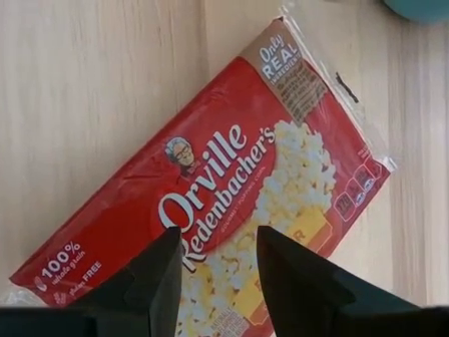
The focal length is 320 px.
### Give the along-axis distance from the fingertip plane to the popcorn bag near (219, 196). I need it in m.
0.029

